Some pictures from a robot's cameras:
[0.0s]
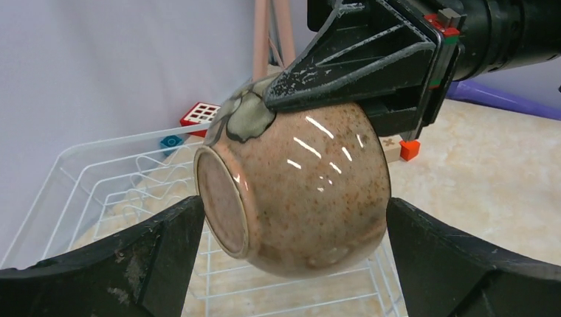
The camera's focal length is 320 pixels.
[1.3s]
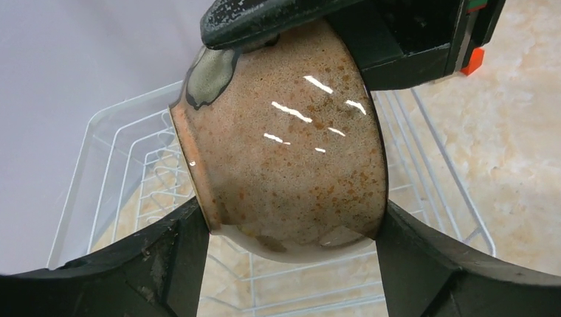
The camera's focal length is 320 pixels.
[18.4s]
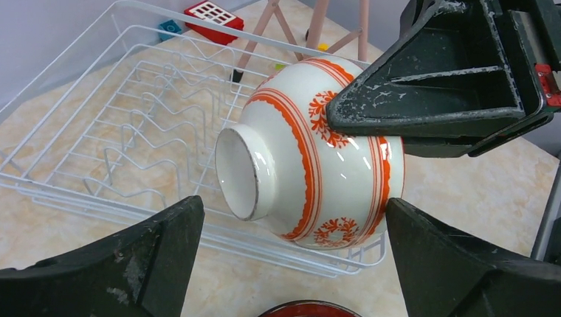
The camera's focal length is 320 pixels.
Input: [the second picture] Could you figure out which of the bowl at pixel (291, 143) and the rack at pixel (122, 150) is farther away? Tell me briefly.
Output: the rack
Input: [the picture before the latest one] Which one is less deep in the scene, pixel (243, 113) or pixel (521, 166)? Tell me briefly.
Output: Pixel (243, 113), it seems.
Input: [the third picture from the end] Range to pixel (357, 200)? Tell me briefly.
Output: Depth: 145 millimetres.
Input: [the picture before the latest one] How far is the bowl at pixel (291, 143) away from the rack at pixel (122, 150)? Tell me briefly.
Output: Just about 483 millimetres.
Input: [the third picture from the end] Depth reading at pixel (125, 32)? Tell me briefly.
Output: Somewhere near 504 millimetres.
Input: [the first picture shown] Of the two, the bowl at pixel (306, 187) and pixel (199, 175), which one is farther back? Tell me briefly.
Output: Pixel (199, 175) lies farther out.
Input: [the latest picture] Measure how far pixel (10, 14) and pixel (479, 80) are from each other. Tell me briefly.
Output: Straight line: 554 millimetres.
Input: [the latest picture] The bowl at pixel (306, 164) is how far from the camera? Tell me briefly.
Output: Maybe 137 millimetres.
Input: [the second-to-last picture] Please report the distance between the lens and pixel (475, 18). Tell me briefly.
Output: Approximately 110 millimetres.
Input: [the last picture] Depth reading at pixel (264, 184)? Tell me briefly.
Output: Estimated at 142 millimetres.
